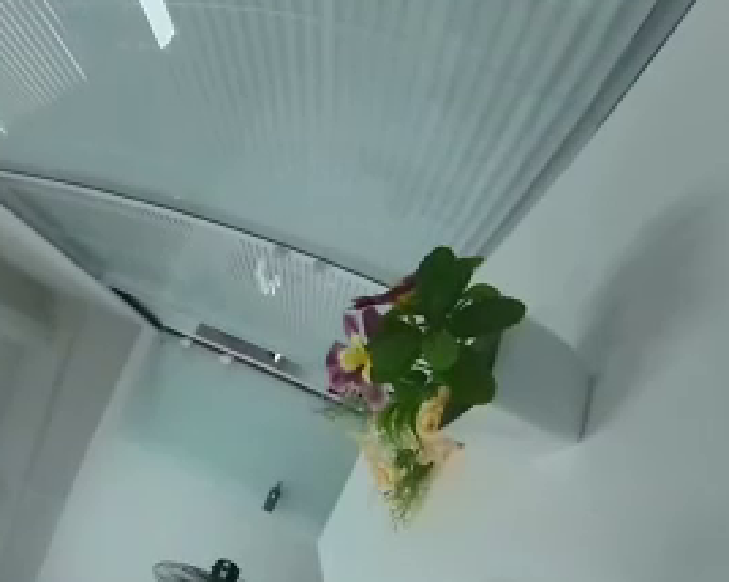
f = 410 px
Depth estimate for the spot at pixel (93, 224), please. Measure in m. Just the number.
1.29
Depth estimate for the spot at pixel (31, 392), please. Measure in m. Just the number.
2.58
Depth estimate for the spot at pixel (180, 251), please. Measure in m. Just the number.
1.25
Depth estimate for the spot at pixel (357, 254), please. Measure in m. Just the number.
0.91
